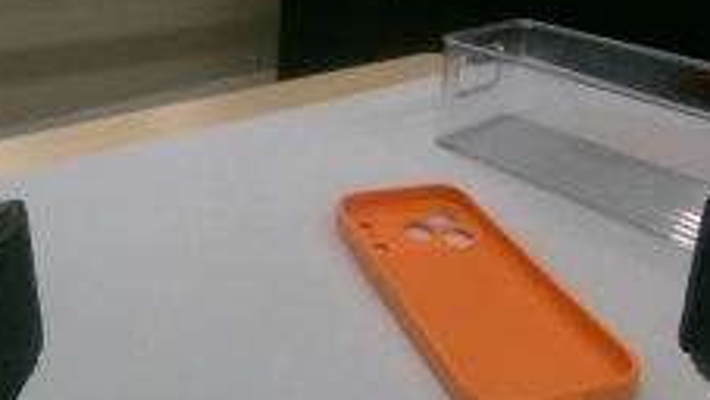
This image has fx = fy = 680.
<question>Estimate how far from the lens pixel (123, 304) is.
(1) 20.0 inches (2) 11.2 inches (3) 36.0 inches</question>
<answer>2</answer>
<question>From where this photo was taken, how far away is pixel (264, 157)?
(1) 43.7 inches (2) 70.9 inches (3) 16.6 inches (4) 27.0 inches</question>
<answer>3</answer>
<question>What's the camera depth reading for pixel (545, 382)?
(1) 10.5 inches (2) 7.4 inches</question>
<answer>1</answer>
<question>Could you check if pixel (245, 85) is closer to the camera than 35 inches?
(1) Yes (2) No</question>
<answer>2</answer>
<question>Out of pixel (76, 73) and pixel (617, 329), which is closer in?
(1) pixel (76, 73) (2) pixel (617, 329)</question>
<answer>2</answer>
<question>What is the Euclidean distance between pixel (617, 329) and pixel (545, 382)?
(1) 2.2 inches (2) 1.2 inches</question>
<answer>1</answer>
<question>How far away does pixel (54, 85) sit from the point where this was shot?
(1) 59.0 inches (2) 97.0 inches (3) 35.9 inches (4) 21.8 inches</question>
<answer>1</answer>
